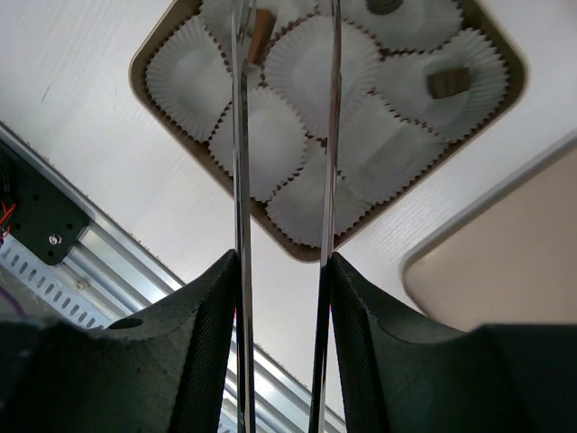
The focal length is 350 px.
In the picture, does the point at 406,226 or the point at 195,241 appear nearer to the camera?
the point at 406,226

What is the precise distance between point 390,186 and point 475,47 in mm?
99

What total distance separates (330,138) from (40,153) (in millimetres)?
264

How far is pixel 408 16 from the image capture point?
230 millimetres

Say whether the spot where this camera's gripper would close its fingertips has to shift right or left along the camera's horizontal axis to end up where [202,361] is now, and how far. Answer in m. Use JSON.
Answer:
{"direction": "left", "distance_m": 0.018}

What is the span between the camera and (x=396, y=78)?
9.37 inches

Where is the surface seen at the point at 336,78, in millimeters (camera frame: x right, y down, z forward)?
(32, -94, 239)

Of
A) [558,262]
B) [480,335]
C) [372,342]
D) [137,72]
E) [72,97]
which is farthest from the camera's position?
[72,97]

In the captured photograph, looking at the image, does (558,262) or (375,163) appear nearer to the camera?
(375,163)

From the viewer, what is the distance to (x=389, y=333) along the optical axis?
0.07 metres

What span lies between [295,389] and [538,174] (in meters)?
0.29

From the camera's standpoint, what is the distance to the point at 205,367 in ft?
0.28

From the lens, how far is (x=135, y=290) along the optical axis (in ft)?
1.13

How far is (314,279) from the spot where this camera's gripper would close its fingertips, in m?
0.17

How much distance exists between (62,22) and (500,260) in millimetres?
397

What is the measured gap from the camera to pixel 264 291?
0.32 meters

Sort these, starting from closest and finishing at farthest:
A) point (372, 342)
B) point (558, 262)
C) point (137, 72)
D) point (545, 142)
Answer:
point (372, 342)
point (137, 72)
point (545, 142)
point (558, 262)

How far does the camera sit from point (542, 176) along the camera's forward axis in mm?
256

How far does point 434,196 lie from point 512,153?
6.2 centimetres

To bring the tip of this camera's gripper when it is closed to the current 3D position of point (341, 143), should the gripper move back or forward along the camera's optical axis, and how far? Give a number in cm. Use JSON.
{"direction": "forward", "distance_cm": 9.6}

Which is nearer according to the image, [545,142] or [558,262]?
[545,142]

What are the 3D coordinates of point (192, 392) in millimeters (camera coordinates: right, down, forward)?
(-21, 38, 75)

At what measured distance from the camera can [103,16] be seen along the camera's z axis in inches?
10.66

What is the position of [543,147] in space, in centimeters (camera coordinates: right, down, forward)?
(18.2, -4.9, 25.1)

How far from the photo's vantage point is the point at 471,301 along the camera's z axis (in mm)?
295

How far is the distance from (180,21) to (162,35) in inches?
0.60

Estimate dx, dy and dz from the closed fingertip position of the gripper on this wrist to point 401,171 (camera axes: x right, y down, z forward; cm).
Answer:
(7.9, -4.8, 9.1)
